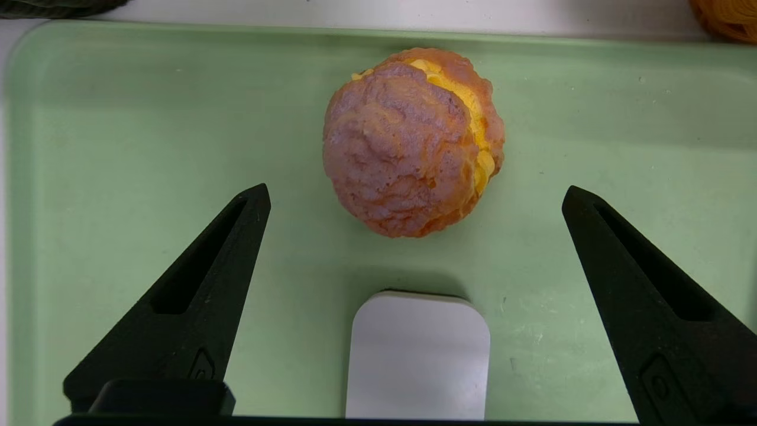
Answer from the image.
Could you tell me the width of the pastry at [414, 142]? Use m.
0.071

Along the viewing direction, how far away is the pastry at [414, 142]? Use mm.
129

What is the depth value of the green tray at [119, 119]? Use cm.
20.3

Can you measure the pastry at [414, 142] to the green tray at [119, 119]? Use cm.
17.0

